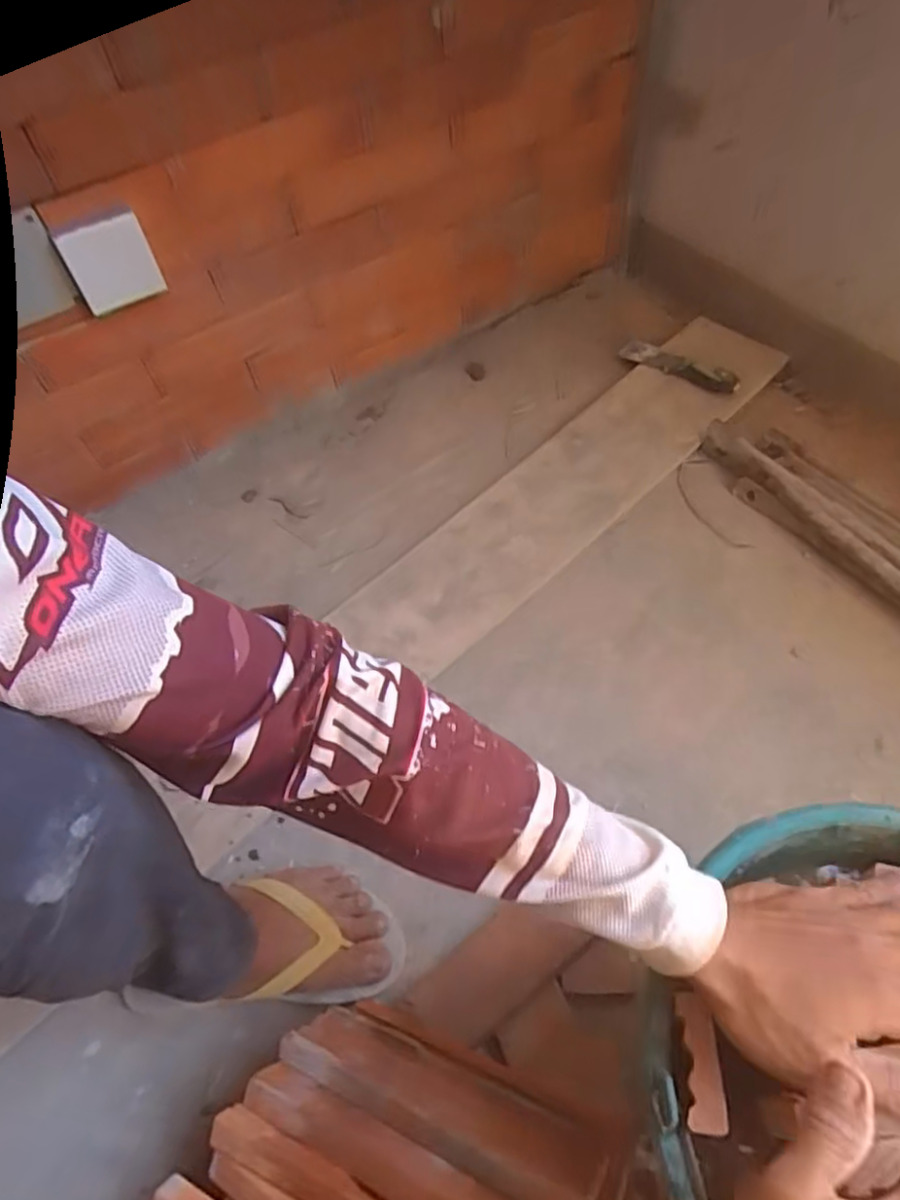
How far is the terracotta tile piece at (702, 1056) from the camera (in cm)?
36.3
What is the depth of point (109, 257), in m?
0.709
